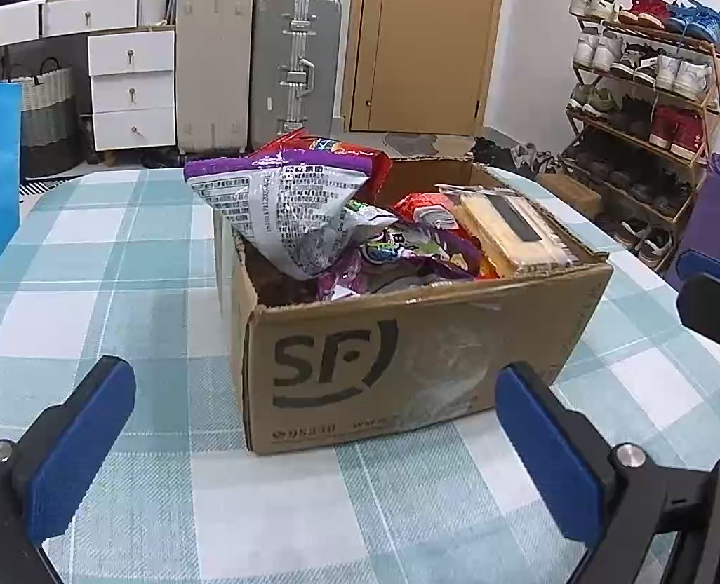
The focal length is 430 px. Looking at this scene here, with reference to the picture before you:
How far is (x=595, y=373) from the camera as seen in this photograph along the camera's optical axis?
0.299 meters

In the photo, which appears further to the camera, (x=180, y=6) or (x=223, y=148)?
(x=223, y=148)

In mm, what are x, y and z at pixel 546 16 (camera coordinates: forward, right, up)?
(2145, 1241, 1672)

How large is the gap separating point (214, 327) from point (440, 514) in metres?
0.201

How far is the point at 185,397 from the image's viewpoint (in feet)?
0.815

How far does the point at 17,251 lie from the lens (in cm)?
32.7

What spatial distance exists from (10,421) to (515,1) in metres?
3.285

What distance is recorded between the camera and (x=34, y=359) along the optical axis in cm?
23.8

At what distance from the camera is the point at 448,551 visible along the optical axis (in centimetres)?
19.0

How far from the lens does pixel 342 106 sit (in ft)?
8.097

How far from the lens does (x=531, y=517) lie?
0.201 meters

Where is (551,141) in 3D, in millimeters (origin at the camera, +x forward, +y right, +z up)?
(2379, 1207, 887)

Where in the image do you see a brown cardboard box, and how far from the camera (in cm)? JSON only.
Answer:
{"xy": [418, 351], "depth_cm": 20.0}

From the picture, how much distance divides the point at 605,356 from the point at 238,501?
29.2 cm

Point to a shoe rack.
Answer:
(643,92)

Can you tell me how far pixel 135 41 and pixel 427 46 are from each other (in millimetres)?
1832

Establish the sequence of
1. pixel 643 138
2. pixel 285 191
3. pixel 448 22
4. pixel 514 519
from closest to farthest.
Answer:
1. pixel 285 191
2. pixel 514 519
3. pixel 643 138
4. pixel 448 22

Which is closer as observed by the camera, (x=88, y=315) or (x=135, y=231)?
(x=88, y=315)

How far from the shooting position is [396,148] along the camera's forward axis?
2413mm
